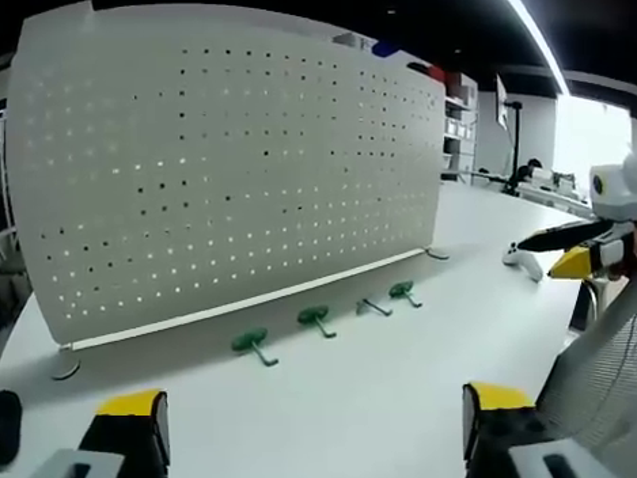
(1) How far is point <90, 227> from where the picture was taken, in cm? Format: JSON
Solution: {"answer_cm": 24.2}
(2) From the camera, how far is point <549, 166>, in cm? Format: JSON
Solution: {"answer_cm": 388.5}
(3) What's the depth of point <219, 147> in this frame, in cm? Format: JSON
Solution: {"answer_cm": 30.8}
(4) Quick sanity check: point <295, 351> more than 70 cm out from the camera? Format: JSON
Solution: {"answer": false}
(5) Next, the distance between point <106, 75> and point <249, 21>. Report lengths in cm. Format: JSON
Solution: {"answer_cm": 294.5}
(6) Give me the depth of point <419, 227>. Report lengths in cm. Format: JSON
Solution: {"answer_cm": 57.6}
